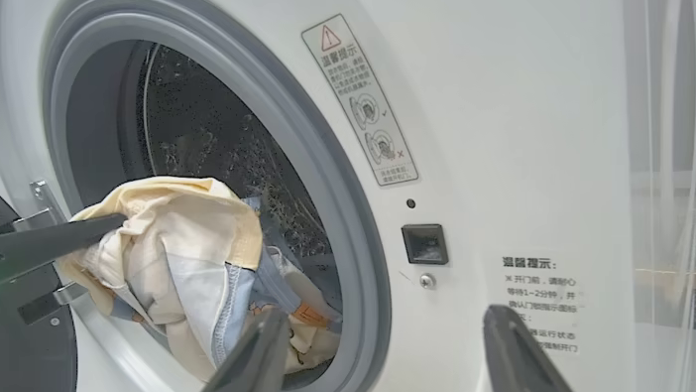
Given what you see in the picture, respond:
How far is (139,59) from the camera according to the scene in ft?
1.37

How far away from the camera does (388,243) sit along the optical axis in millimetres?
262

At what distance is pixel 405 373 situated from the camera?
0.29 meters

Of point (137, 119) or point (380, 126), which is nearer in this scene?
point (380, 126)

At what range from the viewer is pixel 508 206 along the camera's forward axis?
0.19 m

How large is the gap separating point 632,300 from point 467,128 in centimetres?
9.4

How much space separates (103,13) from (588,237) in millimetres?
306

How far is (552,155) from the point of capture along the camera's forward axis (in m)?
0.18

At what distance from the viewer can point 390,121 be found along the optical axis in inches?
9.07

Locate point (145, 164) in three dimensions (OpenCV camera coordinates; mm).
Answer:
(-196, -29, 492)

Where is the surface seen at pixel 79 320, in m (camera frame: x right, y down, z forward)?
(-0.286, 0.133, 0.526)

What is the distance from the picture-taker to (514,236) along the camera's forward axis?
0.645 feet

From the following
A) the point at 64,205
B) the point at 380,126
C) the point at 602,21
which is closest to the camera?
the point at 602,21

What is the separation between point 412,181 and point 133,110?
1.070 ft

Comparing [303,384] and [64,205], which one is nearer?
[303,384]

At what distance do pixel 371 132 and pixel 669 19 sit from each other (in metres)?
0.16

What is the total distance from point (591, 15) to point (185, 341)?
0.29m

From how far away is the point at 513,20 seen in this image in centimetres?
16.9

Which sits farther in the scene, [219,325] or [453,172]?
[219,325]

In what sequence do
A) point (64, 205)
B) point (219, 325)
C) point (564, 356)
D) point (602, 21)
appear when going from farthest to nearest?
point (64, 205) → point (219, 325) → point (564, 356) → point (602, 21)

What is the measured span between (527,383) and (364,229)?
0.19m

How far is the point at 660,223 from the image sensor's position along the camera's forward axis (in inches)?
8.79

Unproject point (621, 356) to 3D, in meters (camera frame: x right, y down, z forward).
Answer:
(0.114, 0.067, 0.188)
